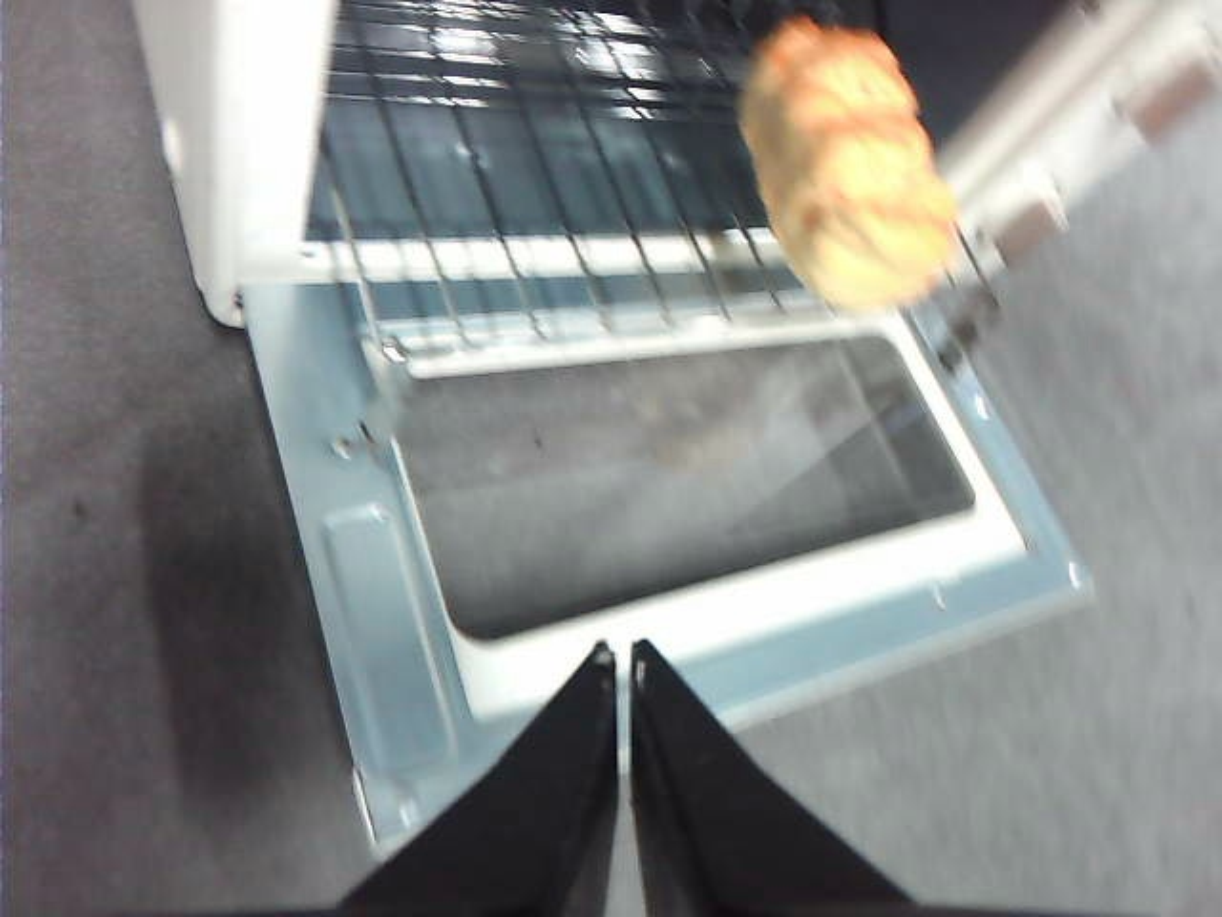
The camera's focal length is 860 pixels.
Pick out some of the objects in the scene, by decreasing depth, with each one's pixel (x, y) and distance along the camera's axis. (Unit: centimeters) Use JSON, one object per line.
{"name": "white toaster oven", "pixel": [545, 373], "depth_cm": 34.2}
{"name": "orange bread roll", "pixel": [854, 197], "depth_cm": 27.4}

